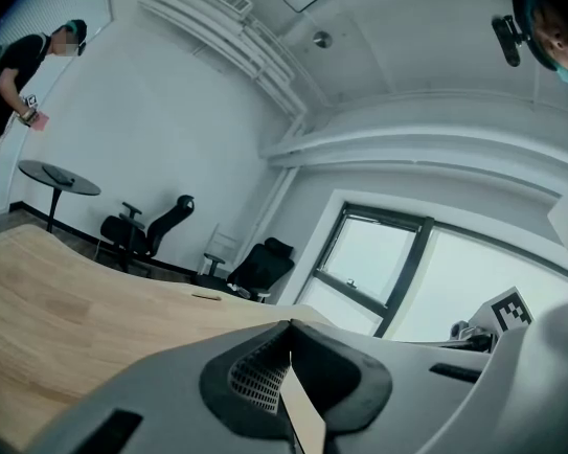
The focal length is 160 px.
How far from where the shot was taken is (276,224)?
6.915 ft

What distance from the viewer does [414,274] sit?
100.0 centimetres

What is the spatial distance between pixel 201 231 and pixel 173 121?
4.520 ft

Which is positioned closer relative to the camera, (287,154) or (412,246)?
(412,246)

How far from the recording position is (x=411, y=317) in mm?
933

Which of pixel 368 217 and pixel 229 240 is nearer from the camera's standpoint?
pixel 368 217

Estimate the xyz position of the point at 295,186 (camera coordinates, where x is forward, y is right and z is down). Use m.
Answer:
(2.174, 0.159, -0.561)

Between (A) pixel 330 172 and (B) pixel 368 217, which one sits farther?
(A) pixel 330 172

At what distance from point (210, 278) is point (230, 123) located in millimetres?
1901

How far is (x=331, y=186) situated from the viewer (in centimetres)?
170.0

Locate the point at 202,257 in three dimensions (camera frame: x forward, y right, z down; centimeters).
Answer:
(198.3, -111.3, 40.7)

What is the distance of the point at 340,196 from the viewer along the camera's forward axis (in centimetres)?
172.3

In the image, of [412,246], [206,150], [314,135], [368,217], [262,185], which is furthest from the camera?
[262,185]

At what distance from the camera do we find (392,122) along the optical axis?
0.843 meters

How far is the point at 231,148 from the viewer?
194.0 cm

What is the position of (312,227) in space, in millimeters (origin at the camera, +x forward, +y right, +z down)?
(1645, 296, 4)

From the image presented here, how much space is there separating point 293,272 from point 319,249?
398 mm

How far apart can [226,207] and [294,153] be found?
113.6 centimetres

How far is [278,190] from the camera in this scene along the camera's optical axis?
6.559 ft

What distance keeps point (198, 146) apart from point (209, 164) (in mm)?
258

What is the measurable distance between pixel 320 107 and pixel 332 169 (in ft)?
3.972

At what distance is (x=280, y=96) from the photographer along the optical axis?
1802mm

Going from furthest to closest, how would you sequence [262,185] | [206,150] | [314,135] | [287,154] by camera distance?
[262,185] > [287,154] > [206,150] > [314,135]
